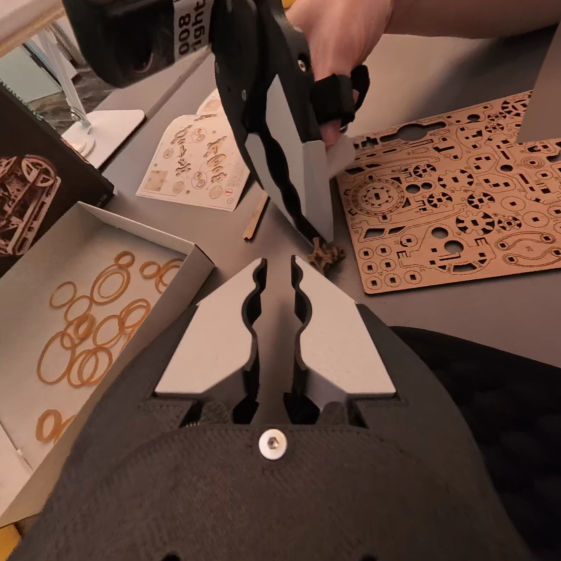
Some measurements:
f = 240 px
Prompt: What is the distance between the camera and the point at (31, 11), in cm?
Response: 23.5

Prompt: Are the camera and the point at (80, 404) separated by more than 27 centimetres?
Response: No

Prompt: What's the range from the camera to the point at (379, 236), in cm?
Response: 18.0

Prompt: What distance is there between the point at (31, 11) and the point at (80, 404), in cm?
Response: 37.9

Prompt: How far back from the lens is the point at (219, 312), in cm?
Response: 9.2

